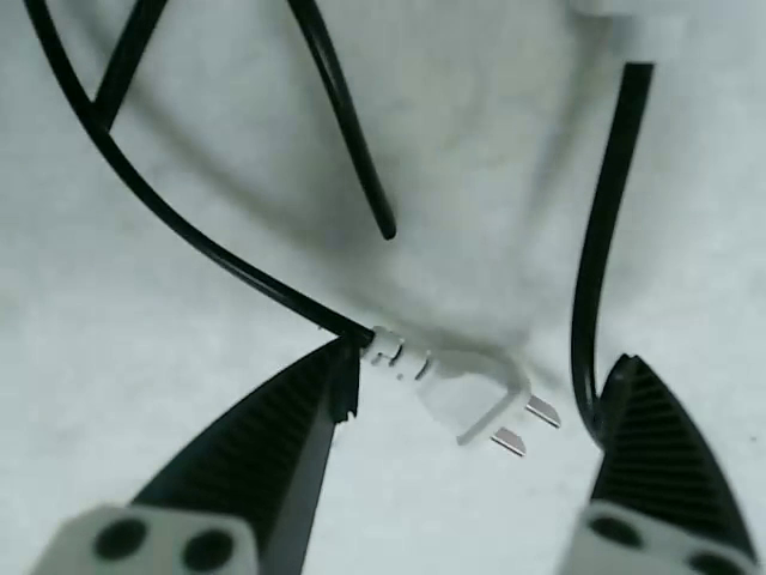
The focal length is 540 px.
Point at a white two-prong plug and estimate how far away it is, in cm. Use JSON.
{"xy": [474, 394], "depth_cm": 13.7}
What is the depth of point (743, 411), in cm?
15.6
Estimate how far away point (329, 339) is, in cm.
13.9
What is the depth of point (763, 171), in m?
0.124
